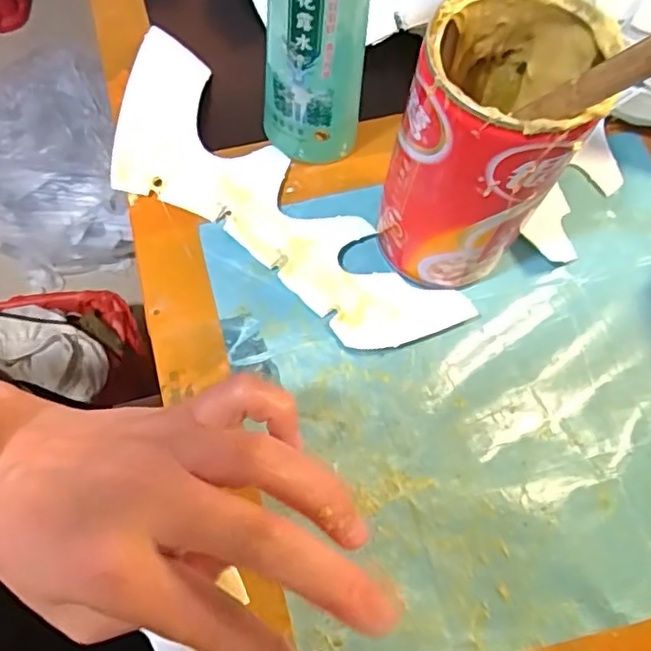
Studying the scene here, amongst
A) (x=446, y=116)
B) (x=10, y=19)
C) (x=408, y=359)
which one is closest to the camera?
(x=446, y=116)

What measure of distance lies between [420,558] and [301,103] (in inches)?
8.16

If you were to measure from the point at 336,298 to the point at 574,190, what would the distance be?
0.139m

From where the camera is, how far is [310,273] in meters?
0.299

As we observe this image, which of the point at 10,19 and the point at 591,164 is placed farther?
the point at 10,19

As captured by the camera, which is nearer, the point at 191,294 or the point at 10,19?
the point at 191,294

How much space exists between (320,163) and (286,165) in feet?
0.059

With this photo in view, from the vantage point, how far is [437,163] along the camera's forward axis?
0.224 meters

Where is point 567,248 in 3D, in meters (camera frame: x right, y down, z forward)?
(0.118, -0.038, 0.309)

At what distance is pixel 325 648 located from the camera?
9.65 inches

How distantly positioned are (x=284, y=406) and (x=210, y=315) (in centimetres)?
9.1

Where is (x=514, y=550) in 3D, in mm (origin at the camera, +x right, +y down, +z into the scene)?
(77, 91, 257)

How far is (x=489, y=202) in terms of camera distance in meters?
0.231

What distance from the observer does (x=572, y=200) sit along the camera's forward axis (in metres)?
0.324

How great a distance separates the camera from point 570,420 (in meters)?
0.281

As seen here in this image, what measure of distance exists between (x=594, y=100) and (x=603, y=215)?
0.156 metres

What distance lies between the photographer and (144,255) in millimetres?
307

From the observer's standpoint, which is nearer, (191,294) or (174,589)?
(174,589)

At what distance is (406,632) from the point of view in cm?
24.9

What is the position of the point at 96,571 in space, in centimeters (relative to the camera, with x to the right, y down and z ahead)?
(-6.5, 7.0, 17.6)

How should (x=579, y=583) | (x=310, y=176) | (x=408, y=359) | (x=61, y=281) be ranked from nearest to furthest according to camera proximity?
(x=579, y=583) < (x=408, y=359) < (x=310, y=176) < (x=61, y=281)

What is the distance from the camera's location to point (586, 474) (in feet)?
0.889
